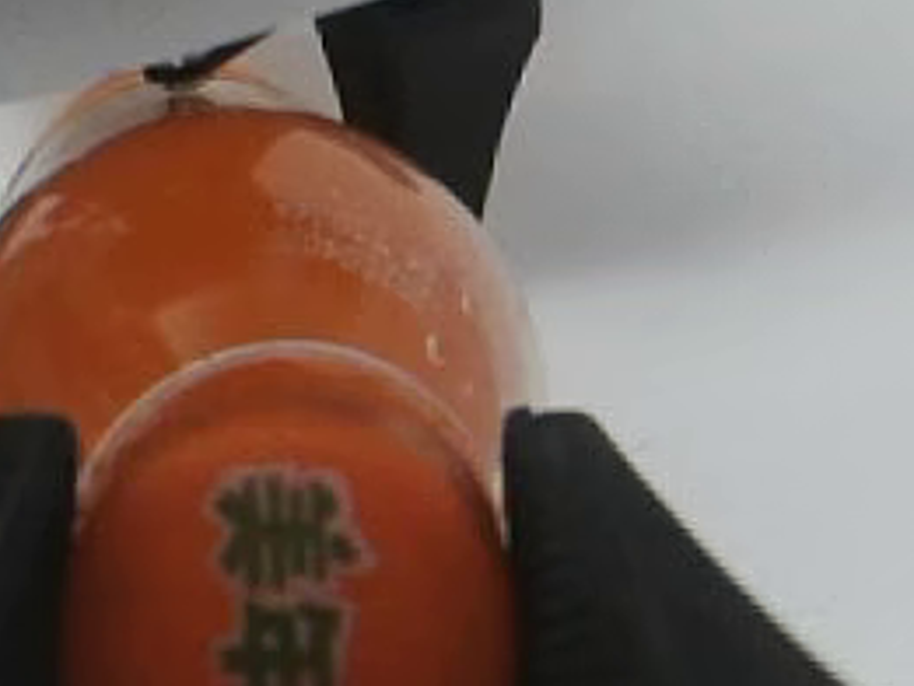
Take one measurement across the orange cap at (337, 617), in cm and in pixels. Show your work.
True span: about 2.7 cm
Edge pixels: (68, 617), (513, 617)
Apparent span = 513 - 68 = 445 px
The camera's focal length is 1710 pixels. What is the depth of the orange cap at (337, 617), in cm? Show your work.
Depth = focal length * true span / apparent span = 1710 * 2.7 / 445 = 10.4 cm
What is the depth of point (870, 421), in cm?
35.8
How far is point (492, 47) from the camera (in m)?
0.217
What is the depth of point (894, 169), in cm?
35.5
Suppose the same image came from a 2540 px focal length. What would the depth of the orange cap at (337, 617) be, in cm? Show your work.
Depth = focal length * true span / apparent span = 2540 * 2.7 / 445 = 15.4 cm
